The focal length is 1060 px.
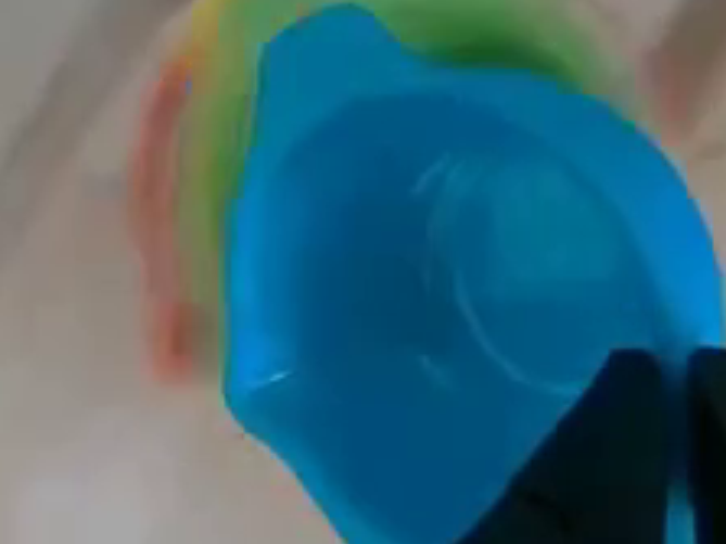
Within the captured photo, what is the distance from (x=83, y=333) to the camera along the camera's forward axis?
0.224 meters

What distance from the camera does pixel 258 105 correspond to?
211 mm

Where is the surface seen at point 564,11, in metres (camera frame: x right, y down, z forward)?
(0.044, -0.057, 0.227)

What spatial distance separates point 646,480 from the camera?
0.239 ft

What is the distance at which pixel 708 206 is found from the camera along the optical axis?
0.751 ft

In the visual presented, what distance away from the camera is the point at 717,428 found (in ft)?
0.266

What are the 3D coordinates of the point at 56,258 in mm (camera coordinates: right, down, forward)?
(-58, -3, 223)

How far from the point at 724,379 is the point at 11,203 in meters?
0.166

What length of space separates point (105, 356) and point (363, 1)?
89 millimetres

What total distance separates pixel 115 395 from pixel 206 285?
2.8cm

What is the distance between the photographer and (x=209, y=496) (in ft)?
0.740

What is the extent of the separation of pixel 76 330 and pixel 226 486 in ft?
0.141

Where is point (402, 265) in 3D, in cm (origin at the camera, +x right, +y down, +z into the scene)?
(0.6, -0.1, 15.5)

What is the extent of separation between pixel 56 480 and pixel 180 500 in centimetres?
2.4

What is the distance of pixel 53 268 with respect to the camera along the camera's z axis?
0.223 metres

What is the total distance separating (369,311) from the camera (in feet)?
0.512

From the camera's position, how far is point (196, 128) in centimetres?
22.4
